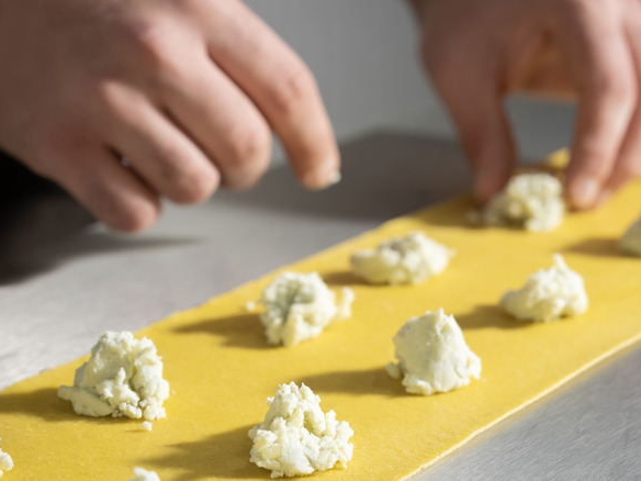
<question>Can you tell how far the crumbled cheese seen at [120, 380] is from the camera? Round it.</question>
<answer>about 39 cm</answer>
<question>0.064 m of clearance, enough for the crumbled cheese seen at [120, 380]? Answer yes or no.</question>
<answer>yes</answer>
